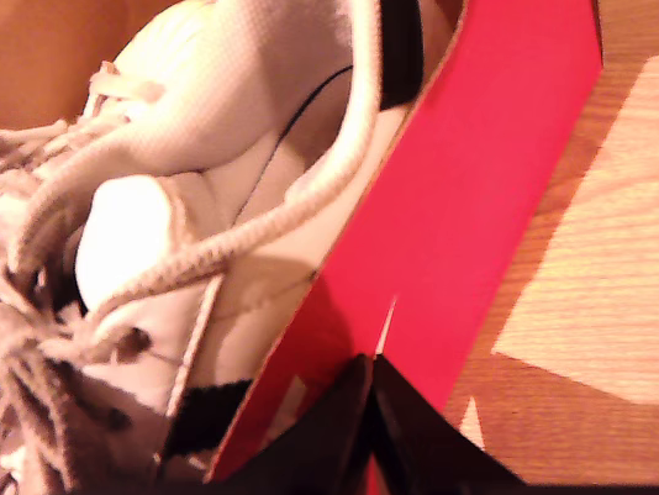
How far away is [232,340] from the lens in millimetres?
105

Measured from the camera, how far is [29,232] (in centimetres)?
12.3

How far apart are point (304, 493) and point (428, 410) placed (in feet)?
0.14

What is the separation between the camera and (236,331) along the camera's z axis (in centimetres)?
10.5

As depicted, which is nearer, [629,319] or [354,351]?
[354,351]

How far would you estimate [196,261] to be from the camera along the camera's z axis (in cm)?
9.9

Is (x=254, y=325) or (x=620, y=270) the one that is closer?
(x=254, y=325)

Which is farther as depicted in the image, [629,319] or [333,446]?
[629,319]

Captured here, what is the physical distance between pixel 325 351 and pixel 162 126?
0.06 m

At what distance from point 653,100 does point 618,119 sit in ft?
0.04

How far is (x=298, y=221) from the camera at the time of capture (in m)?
0.10

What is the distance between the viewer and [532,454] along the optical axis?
159 mm

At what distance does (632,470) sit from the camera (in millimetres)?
146

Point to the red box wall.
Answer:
(465, 212)

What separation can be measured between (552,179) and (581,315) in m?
0.05

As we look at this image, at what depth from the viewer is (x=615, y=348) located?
0.16 metres

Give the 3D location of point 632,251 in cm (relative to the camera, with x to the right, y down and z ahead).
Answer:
(9.4, 0.1, 17.0)

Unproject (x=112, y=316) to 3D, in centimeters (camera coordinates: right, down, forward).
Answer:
(-3.9, 1.3, 10.5)
